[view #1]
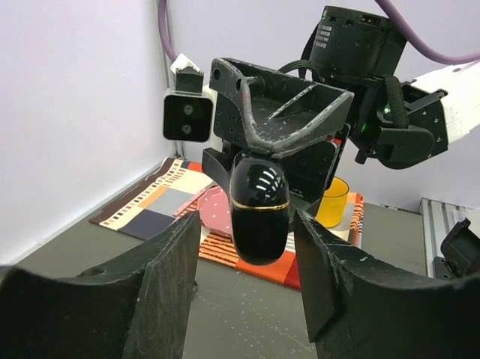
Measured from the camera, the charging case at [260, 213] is 10.7 cm away.
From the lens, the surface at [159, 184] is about 79.0 cm away.
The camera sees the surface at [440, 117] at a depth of 25.9 cm.
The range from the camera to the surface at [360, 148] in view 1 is 28.1 cm.
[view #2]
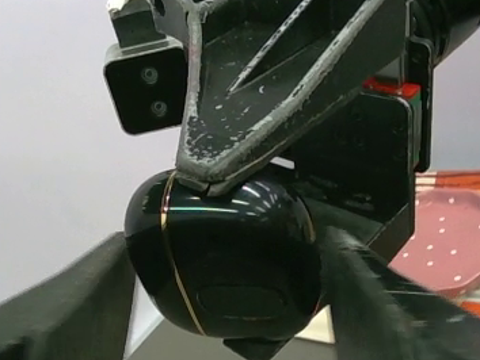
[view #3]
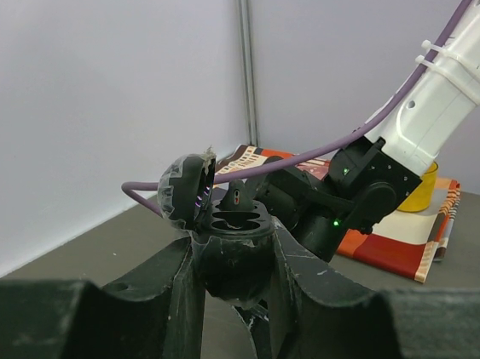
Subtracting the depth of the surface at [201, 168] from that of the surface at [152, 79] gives 65.9 cm.
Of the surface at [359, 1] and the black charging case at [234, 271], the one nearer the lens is the black charging case at [234, 271].
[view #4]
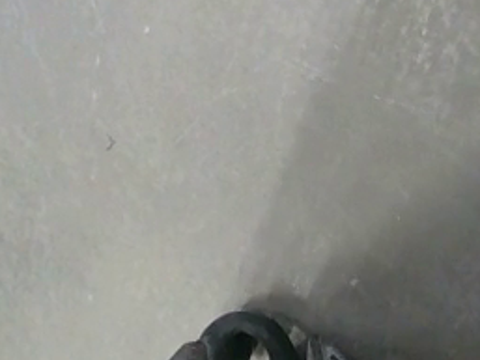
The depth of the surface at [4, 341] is 25.9 cm.
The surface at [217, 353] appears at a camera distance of 15.8 cm.
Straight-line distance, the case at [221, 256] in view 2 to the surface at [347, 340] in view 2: 3.6 cm.
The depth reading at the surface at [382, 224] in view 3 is 61.7 cm.
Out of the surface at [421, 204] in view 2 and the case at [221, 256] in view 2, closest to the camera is the case at [221, 256] in view 2.
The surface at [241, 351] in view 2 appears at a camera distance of 14.2 cm.
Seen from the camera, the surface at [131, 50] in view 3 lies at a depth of 71.2 cm.
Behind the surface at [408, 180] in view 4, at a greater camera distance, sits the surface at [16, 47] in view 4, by 7.5 cm.
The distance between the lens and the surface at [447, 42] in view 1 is 57.1 cm.
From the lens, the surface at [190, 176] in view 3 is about 11.0 cm away.
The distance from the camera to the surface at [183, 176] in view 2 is 11.3 cm.
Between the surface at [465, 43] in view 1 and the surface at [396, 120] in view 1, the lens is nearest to the surface at [396, 120] in view 1.
